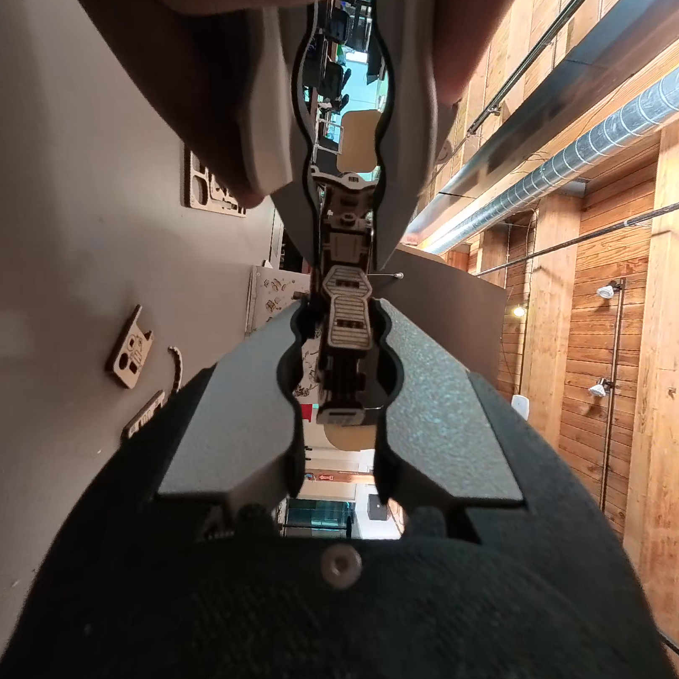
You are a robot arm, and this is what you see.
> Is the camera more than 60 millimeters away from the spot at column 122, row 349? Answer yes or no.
yes
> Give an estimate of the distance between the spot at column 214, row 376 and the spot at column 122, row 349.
approx. 74 millimeters
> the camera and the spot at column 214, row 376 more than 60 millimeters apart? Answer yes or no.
yes
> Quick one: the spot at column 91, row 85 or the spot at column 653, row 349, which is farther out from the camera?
the spot at column 653, row 349
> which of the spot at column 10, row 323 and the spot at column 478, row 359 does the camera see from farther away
the spot at column 478, row 359
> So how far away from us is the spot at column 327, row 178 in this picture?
approx. 140 millimeters
